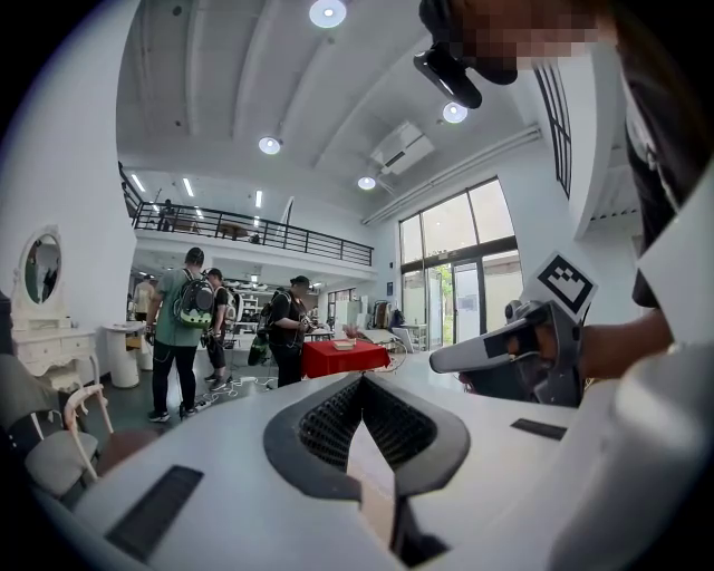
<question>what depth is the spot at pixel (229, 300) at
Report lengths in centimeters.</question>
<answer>197 cm, roughly.</answer>
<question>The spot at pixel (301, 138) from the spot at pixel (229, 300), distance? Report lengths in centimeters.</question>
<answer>498 cm</answer>
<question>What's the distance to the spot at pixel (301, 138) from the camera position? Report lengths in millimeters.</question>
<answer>Approximately 3881 mm.</answer>
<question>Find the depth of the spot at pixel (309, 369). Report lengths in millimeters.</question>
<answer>The spot at pixel (309, 369) sits about 1586 mm away.</answer>
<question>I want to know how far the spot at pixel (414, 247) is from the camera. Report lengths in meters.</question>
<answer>5.16 m, roughly.</answer>
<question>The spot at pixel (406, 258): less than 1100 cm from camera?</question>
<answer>yes</answer>
